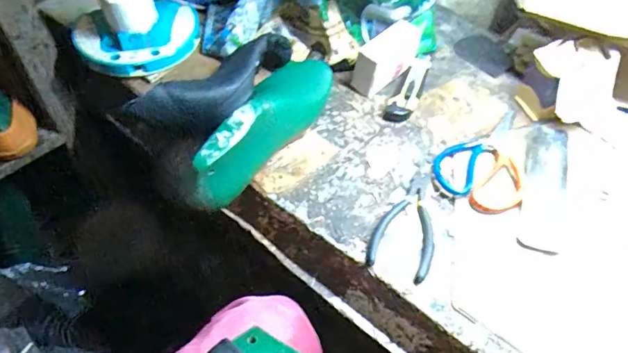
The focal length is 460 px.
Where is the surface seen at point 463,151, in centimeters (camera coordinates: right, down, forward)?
(19.1, -3.2, 58.5)

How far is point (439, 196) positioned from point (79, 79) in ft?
1.823

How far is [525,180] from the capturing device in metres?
0.552

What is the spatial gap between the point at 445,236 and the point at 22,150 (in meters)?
0.668

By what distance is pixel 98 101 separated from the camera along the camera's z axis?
2.369ft

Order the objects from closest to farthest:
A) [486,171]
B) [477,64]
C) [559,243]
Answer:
[559,243] → [486,171] → [477,64]

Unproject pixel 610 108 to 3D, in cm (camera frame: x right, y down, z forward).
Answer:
(39.1, -9.0, 60.3)

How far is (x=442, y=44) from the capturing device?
29.24 inches

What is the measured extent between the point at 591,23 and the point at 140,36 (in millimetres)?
606

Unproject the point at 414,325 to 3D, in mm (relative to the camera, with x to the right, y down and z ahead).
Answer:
(102, 152, 465)

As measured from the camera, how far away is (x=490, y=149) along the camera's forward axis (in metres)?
0.587

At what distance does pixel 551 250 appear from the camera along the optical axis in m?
0.503

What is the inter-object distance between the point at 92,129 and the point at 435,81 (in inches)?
22.07

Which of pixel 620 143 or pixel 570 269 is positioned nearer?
pixel 570 269

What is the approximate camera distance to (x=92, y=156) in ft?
2.661

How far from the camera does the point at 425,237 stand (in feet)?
1.651

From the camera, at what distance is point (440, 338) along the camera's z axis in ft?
1.519

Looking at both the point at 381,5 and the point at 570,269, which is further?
the point at 381,5

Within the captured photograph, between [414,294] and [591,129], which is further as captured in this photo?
[591,129]

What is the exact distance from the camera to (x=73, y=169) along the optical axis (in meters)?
0.825

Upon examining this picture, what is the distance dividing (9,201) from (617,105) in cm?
99.5

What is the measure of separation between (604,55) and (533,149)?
0.474 feet

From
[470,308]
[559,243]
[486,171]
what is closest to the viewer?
[470,308]
